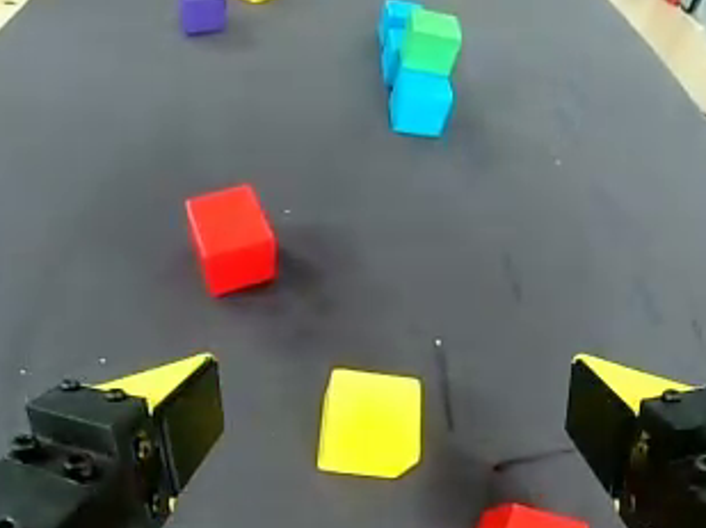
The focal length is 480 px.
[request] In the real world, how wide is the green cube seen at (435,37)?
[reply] Somewhere near 3.2 cm.
